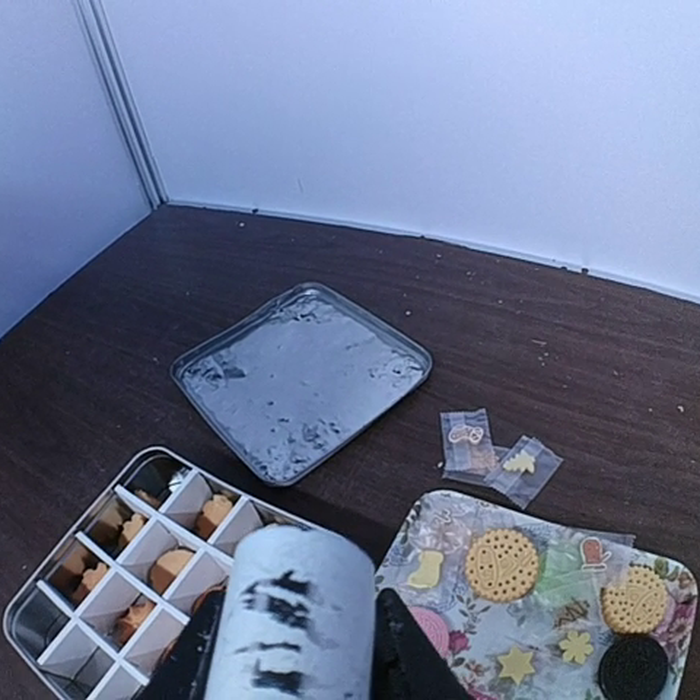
### In the image, which direction should the white cylinder at (295, 638) be nudged to increase its distance from the golden cookie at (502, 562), right or left?
left

### With x increasing rightward in the image, would sorting the list [the golden cookie, the white cylinder at (295, 638)] by ascending x leave it unchanged?
no

### Suppose a depth-based mist overlay is applied to the picture. Which of the white cylinder at (295, 638) or the golden cookie would be hidden less by the mist?
the white cylinder

### If an ultrasonic sensor beside the lens pinged both, which echo would return last: the white cylinder at (295, 638) or the golden cookie?
the golden cookie

### Should someone behind the camera, looking the same way, grab the floral tray at (544, 640) with their right or left hand if they want to reach across their body?
left

